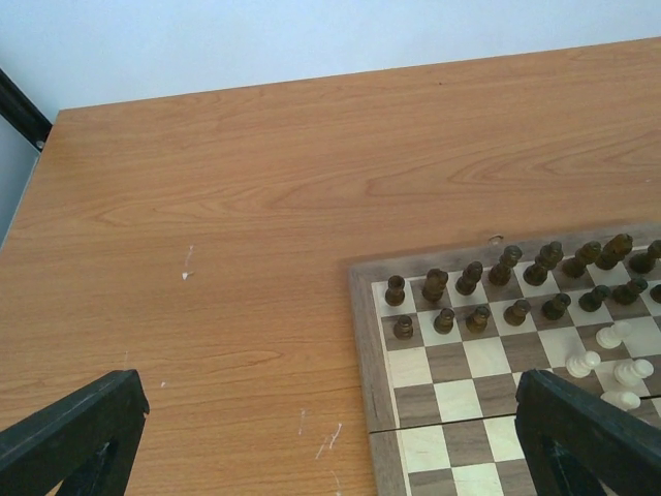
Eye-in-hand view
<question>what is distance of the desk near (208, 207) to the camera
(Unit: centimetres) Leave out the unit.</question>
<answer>45.2</answer>
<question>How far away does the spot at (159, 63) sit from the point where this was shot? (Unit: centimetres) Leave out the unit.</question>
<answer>51.8</answer>
